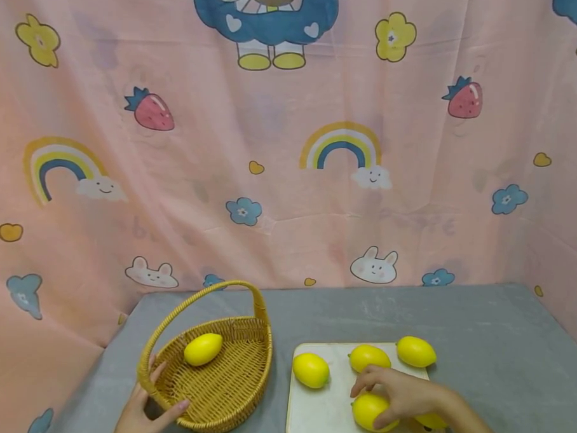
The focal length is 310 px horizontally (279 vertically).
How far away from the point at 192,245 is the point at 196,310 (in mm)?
183

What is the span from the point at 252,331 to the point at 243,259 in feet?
0.628

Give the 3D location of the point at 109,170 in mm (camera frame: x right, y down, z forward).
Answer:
(-363, -104, 673)

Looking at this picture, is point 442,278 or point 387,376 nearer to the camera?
point 387,376

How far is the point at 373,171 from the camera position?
0.664m

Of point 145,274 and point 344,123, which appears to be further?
point 145,274

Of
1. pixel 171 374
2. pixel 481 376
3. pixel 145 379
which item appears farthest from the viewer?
pixel 171 374

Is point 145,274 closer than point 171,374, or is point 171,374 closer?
point 171,374

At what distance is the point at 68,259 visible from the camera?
605mm

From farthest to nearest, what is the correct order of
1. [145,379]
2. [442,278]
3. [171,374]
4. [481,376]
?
[442,278], [171,374], [481,376], [145,379]

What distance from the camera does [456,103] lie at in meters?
0.581

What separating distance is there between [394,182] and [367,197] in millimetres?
71

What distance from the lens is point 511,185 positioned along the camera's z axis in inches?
25.17

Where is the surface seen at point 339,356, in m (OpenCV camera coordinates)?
(0.106, 0.314, 0.613)

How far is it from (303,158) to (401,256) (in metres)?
0.367

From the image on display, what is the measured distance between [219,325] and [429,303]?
0.493 meters

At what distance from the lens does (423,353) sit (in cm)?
55.6

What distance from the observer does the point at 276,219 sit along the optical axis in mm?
729

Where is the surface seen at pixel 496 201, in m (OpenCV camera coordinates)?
(0.473, -0.038, 0.654)

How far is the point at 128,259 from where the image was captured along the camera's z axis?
0.794 m

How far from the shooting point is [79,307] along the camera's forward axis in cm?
61.7

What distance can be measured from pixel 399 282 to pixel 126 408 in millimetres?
626

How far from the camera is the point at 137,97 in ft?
1.970
